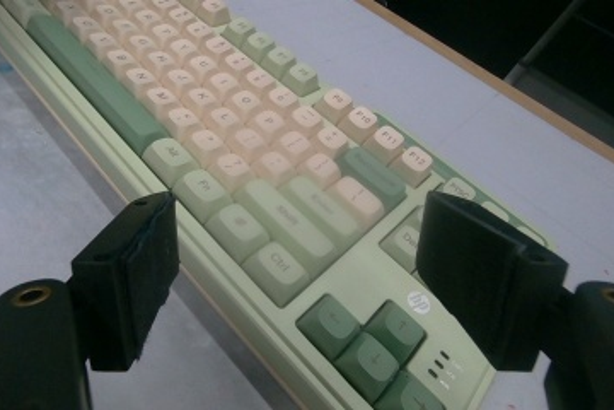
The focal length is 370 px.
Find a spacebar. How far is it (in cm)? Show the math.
Pixel: (120, 108)
Edges: (82, 93), (107, 69)
Size in pixels = sqrt((107 - 82)^2 + (93 - 69)^2) = 35 px
Real size: about 1.8 cm
Depth = focal length * real size / size in pixels = 370 * 1.8 / 35 = 19.0 cm
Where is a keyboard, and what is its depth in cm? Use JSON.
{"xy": [200, 113], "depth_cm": 19.3}
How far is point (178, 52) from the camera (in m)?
0.217
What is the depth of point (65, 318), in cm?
6.0
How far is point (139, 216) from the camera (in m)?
0.084
